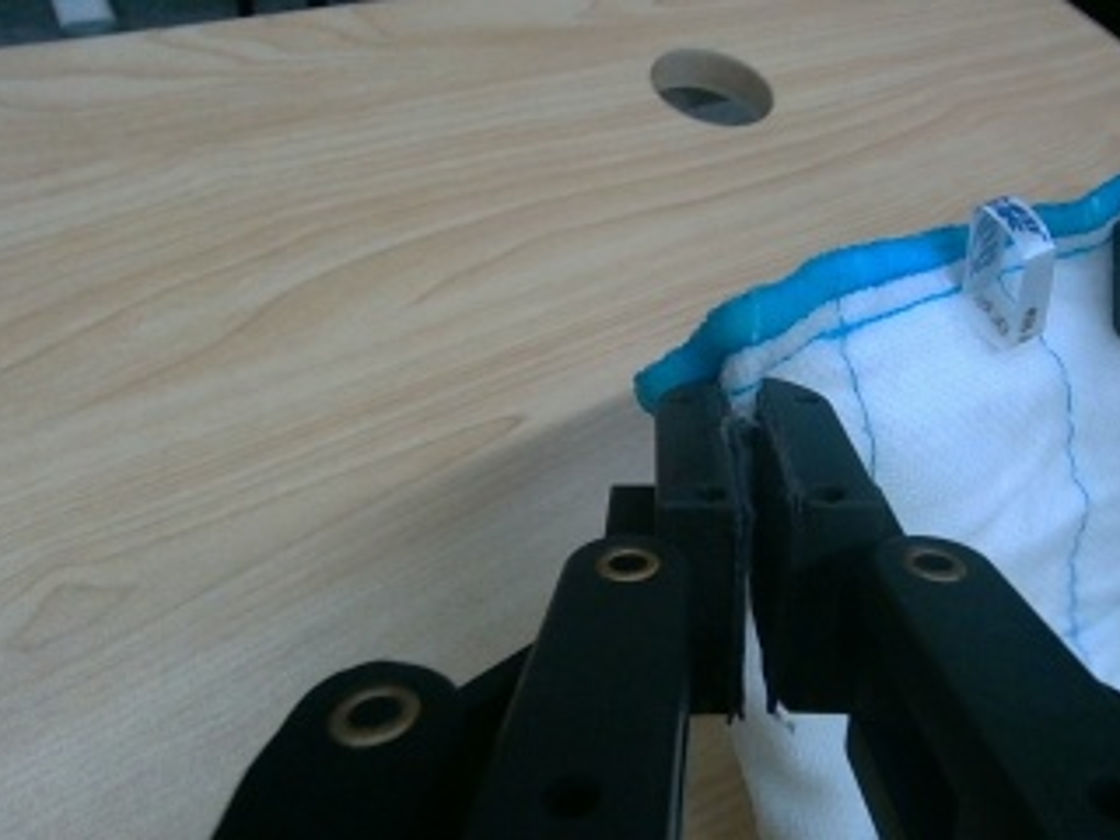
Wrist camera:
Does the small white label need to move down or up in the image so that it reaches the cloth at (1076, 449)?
down
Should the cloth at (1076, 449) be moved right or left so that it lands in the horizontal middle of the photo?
left
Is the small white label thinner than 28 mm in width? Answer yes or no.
yes
